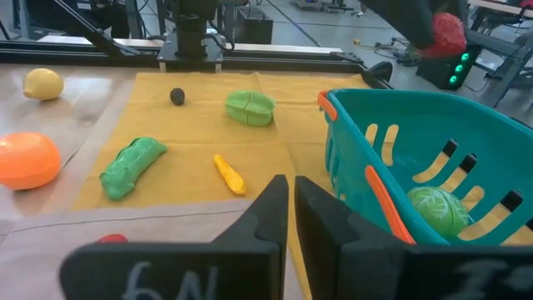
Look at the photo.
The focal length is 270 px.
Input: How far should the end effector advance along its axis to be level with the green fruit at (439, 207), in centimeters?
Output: 11.1 centimeters
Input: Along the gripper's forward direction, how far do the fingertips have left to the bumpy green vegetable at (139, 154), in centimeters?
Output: 16.7 centimeters
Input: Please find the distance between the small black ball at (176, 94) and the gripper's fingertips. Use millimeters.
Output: 349 millimeters
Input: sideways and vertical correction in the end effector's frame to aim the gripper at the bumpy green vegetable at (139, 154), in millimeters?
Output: 143 millimeters left, 50 millimeters down
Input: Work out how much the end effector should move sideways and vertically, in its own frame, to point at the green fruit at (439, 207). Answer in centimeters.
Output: 14.5 centimeters right, 7.9 centimeters down
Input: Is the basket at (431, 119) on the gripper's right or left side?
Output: right
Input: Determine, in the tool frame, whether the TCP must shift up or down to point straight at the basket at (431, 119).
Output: down
